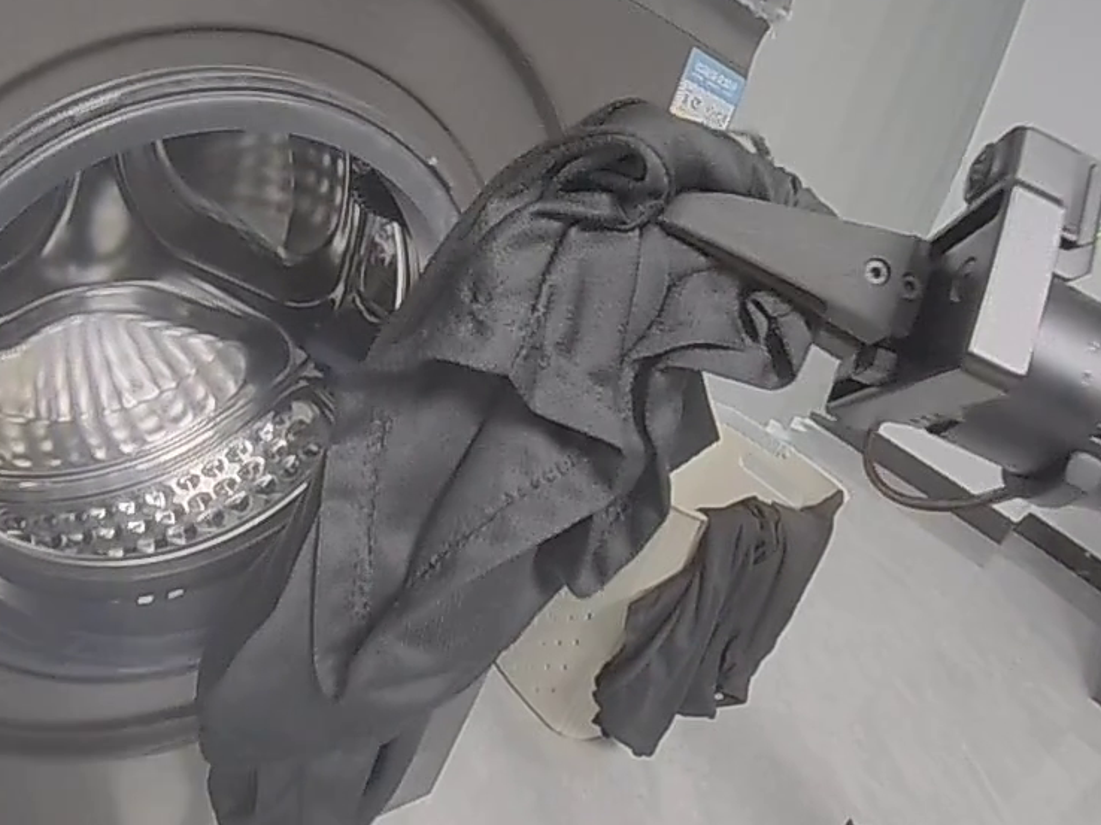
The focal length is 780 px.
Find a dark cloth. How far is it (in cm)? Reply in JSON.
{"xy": [515, 427], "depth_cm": 21.2}
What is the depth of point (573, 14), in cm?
35.1
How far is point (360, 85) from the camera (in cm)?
32.4
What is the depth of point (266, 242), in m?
0.663
